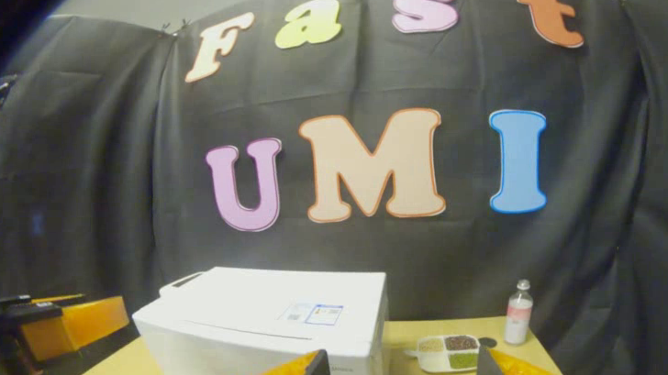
What is the distance between the camera and the microwave at <272, 326>?
About 371mm.

is the small bottle at <517, 312> nearer to camera compared to the spot at pixel <430, 249>
Yes

What depth would a depth sensor at the camera report for the sectioned tray at <450, 352>?
I'd say 532mm.

How far does the camera sit from the spot at pixel <350, 318>?
The camera is 382mm from the spot at pixel <350, 318>.

Estimate the distance that separates the small bottle at <517, 312> and the microwave at <272, 326>.
Best guess: 532mm.

